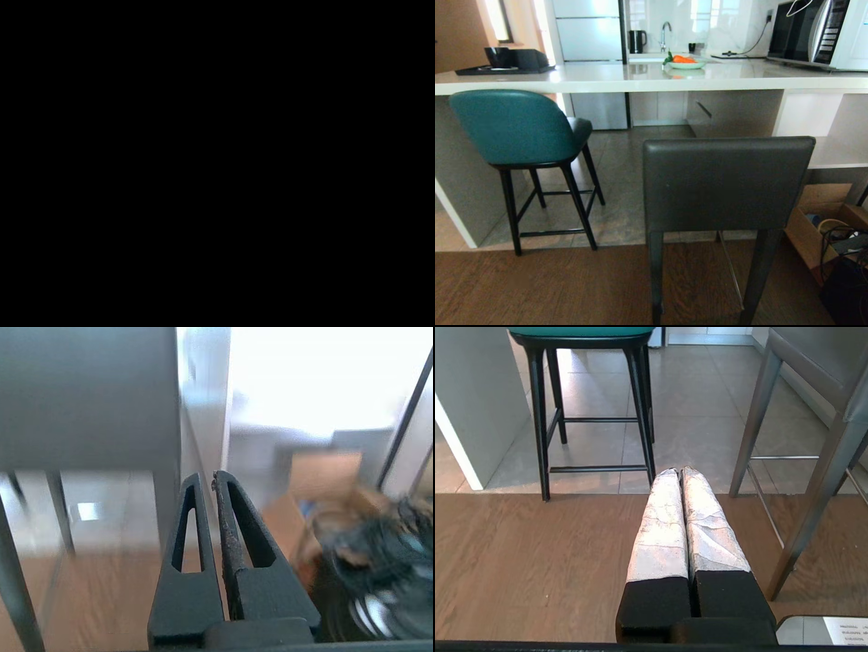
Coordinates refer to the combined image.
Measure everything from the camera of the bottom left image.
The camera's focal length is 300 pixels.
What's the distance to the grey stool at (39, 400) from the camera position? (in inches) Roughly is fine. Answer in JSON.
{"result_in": 16}
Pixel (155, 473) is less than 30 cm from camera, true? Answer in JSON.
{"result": false}
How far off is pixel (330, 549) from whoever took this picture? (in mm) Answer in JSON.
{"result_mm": 783}
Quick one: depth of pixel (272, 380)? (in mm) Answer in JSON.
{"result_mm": 878}
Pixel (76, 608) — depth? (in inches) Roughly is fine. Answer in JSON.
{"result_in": 34}
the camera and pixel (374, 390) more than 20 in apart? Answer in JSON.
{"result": true}
